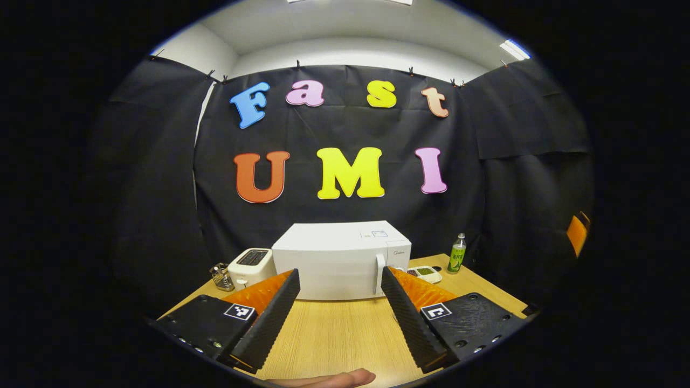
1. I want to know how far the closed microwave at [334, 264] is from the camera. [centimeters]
~43.7 centimeters
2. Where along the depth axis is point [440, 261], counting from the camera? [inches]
~27.3 inches
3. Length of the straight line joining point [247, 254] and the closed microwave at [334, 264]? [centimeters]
~33.5 centimeters
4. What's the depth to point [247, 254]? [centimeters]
~52.5 centimeters
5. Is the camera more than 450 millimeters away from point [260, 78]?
yes
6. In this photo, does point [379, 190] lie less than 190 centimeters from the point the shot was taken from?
yes
